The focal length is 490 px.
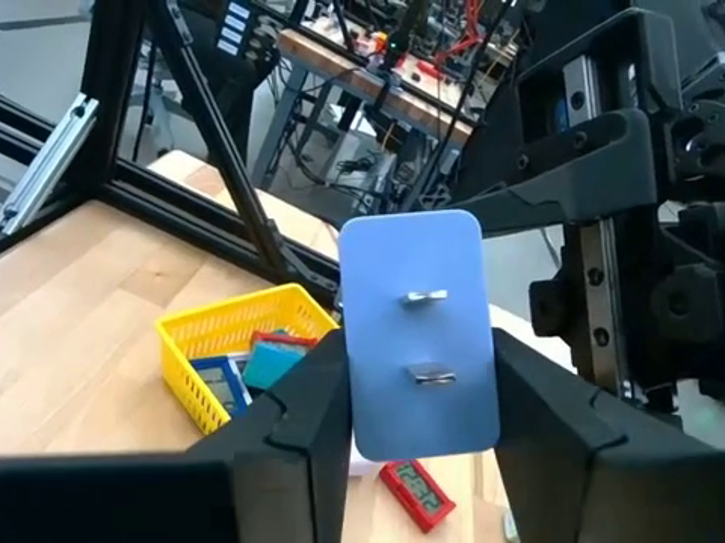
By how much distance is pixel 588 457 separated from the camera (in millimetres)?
60

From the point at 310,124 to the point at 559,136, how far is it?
9.731 ft

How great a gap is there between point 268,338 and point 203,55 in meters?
1.732

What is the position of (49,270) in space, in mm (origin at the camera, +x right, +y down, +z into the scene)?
(-277, -1, 441)

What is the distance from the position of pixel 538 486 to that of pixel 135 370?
0.390m

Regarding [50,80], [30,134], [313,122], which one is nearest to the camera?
[30,134]

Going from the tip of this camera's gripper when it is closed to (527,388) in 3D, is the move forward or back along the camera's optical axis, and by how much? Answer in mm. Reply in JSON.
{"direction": "back", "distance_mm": 31}

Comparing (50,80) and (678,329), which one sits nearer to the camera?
(678,329)

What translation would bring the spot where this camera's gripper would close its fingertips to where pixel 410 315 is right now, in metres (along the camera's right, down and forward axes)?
(-0.005, -0.009, -0.015)

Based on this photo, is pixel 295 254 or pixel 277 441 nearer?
pixel 277 441

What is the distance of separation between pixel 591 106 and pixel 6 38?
3082mm

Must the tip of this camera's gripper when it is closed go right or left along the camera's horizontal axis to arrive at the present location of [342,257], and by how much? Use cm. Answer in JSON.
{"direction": "left", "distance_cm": 1.8}

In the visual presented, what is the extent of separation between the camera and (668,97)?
5.70 inches

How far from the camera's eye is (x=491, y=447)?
92mm

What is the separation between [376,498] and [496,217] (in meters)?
0.334

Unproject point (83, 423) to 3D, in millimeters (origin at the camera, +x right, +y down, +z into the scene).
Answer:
(-196, 107, 350)

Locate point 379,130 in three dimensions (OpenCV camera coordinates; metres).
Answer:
(0.125, -1.003, 3.475)

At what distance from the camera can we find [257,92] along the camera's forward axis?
2.054 metres

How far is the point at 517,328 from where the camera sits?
72.6 centimetres

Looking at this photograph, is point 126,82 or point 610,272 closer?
point 610,272

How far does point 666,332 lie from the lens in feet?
0.486

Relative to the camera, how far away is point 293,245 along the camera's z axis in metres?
0.612

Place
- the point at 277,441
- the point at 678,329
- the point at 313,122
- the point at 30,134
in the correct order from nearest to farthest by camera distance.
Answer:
1. the point at 277,441
2. the point at 678,329
3. the point at 30,134
4. the point at 313,122

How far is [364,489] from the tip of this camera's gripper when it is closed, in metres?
0.338

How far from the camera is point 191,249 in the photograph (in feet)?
1.796

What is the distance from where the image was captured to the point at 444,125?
5.490 feet

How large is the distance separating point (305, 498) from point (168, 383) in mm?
372
